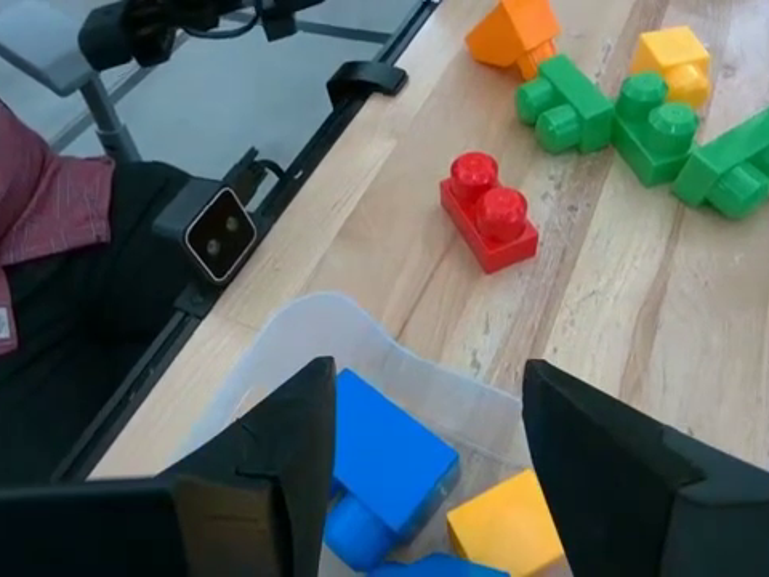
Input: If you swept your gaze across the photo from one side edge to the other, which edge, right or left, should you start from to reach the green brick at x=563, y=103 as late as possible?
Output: left
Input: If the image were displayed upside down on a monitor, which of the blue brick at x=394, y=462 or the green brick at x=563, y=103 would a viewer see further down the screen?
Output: the green brick
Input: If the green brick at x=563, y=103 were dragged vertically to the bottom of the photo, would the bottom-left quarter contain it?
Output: no
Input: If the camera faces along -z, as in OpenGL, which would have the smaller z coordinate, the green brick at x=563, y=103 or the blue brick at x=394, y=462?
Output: the green brick
